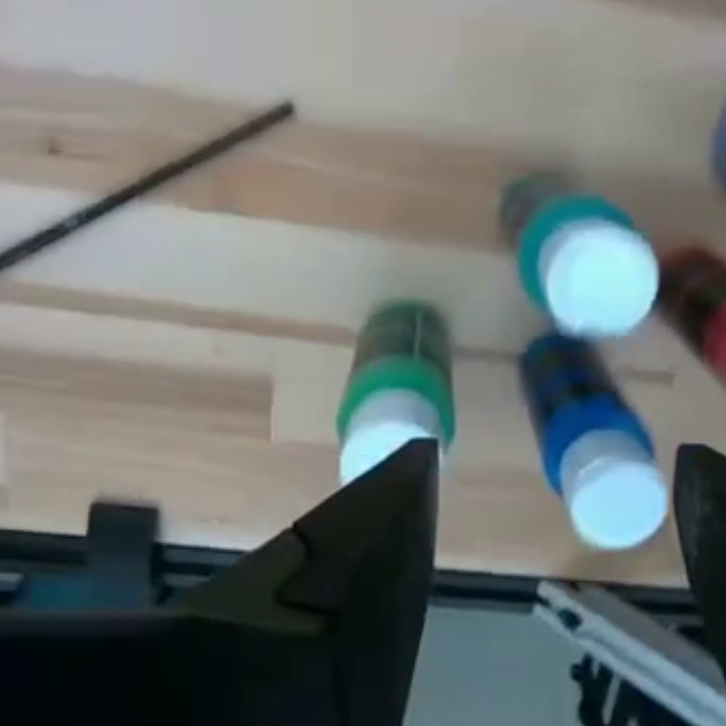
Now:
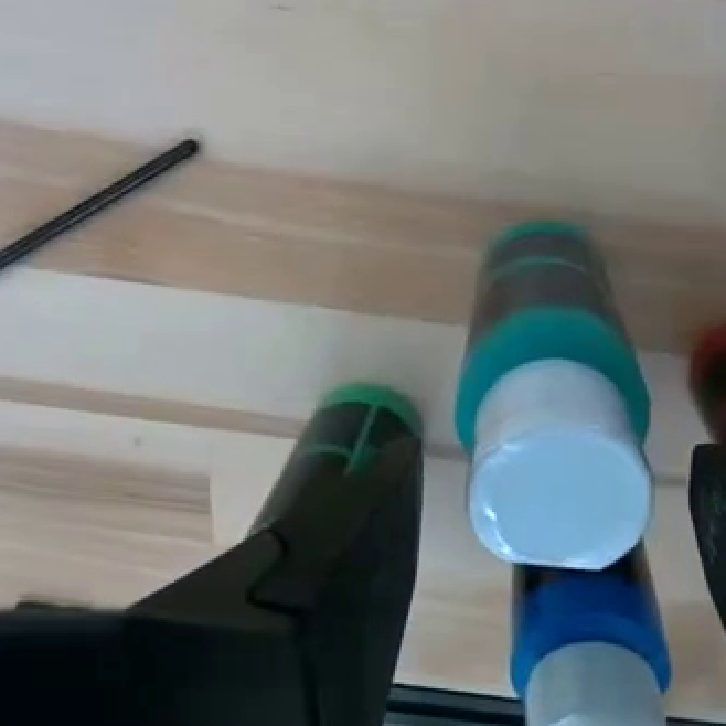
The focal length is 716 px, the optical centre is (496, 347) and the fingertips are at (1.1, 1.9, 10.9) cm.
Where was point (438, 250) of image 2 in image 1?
[469, 192]
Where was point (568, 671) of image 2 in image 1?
[588, 446]
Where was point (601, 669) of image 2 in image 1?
[611, 443]
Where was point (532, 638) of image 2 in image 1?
[557, 436]
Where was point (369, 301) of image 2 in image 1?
[416, 231]
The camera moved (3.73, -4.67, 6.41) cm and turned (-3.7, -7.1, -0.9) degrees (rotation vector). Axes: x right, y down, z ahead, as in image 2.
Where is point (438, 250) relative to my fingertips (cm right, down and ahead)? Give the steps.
Same point in image 1: (469, 192)
Lens distortion: small
Without the rotation = (469, 192) rotated by (3.7, 7.1, 0.9) degrees = (561, 142)
Parallax in x = 561 - 438 = 123 px
Pixels from centre = 561 - 496 = 65 px
Depth = (focal length · move right - pixels from centre · move ahead) / parallax = (716 · 3.73 - 65 · 6.41) / 123 = (2670.68 - 416.65) / 123 = 2254.03 / 123 = 18.3 cm
Right of the camera = (x - centre x) · depth / focal length = (438 - 496) · 18.3 / 716 = -1.5 cm
Down from the camera = (y - centre y) · depth / focal length = (250 - 347) · 18.3 / 716 = -2.5 cm
From the fingertips = (right, down, depth) - fingertips = (-1.5, -2.5, 18.3) - (1.1, 1.9, 10.9) = (-2.6, -4.4, 7.4) cm
Between the fingers? no
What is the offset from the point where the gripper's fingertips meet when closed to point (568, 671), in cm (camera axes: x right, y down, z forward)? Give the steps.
Same point in image 1: (588, 446)
Lens distortion: small
Without the rotation = (588, 446) rotated by (3.7, 7.1, 0.9) degrees = (678, 403)
Parallax in y = 403 - 671 = -268 px
Pixels from centre = 403 - 347 = 56 px
Depth = (focal length · move down - pixels from centre · move ahead) / parallax = (716 · (-4.67) - 56 · 6.41) / (-268) = (-3343.72 - 358.96) / (-268) = -3702.68 / (-268) = 13.8 cm
Right of the camera = (x - centre x) · depth / focal length = (568 - 496) · 13.8 / 716 = 1.4 cm
Down from the camera = (y - centre y) · depth / focal length = (671 - 347) · 13.8 / 716 = 6.2 cm
From the fingertips = (right, down, depth) - fingertips = (1.4, 6.2, 13.8) - (1.1, 1.9, 10.9) = (0.3, 4.3, 2.9) cm
Between the fingers? no
